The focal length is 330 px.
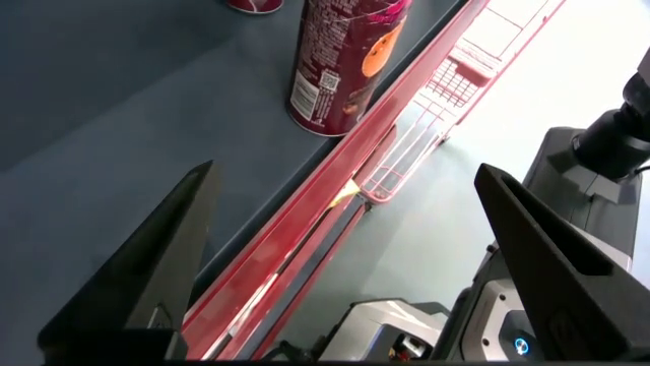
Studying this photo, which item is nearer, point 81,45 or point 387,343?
point 81,45

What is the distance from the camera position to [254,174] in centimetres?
23.1

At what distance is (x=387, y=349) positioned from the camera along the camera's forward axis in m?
0.973

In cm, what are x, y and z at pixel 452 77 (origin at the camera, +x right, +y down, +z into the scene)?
(28.8, -25.6, 75.2)

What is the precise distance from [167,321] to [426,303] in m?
1.083

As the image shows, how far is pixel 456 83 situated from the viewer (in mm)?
763

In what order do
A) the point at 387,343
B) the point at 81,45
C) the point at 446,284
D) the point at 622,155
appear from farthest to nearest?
the point at 446,284 > the point at 387,343 > the point at 622,155 > the point at 81,45

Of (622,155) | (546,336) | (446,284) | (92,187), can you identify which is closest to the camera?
(546,336)

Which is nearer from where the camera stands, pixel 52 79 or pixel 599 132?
pixel 52 79

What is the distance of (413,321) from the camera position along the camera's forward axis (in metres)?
0.964

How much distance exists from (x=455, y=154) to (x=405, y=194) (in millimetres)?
417

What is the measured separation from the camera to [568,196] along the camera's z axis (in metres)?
0.500

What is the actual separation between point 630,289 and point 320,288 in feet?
3.709

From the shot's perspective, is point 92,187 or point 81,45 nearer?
point 92,187

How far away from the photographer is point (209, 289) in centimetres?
18.9

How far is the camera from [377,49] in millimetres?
213

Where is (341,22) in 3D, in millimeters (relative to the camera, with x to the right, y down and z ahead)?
(10, -100, 198)

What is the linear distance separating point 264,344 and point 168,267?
36.97 inches

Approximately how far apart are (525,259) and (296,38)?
287 millimetres

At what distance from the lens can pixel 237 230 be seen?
207mm

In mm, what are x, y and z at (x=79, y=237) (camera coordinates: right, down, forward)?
(-140, 27, 188)

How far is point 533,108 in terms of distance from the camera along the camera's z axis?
6.362 ft

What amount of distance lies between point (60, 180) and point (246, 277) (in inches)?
5.04
